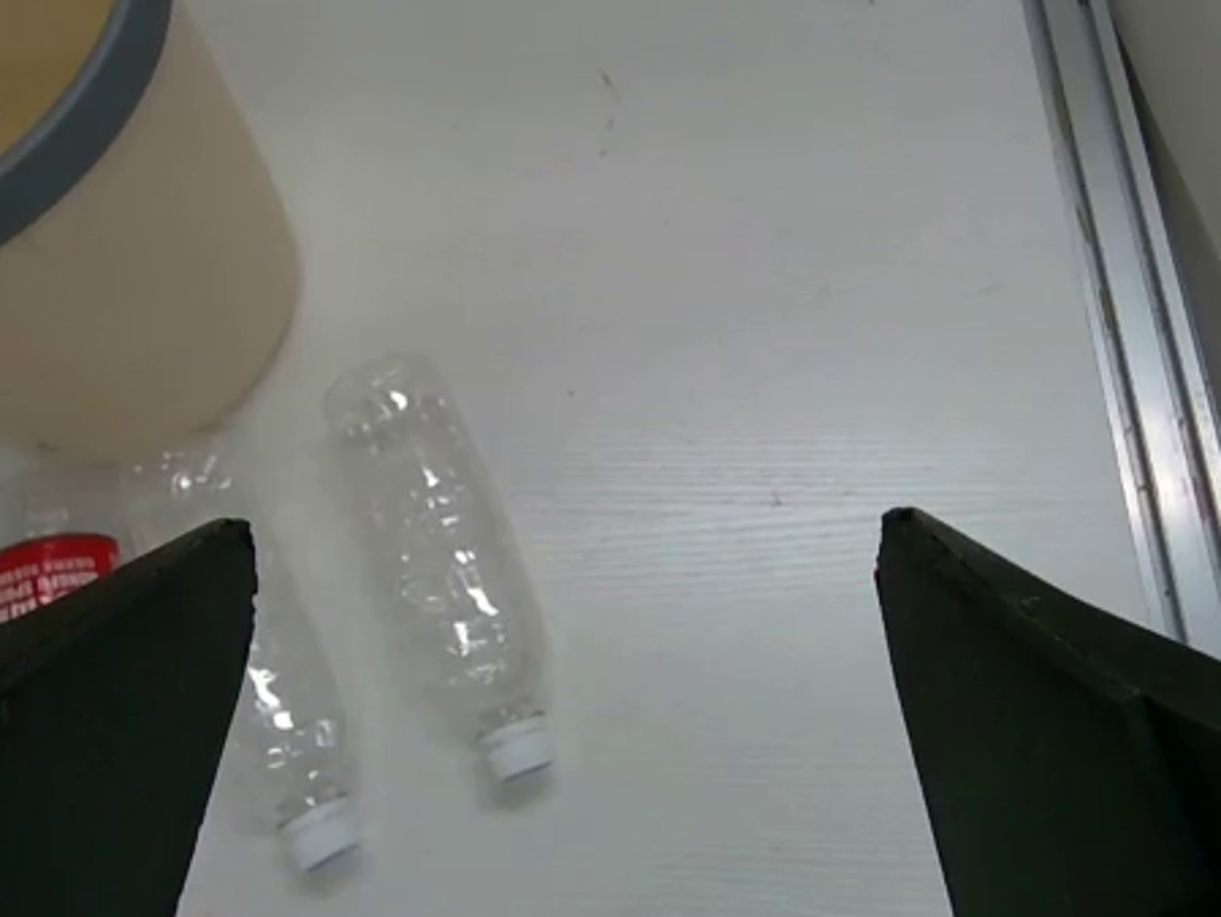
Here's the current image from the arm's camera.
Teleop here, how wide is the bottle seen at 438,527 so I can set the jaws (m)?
About 0.066 m.
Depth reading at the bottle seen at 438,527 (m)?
About 0.535 m.
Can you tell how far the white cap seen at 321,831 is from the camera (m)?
About 0.474 m.
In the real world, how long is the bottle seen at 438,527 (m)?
About 0.221 m.
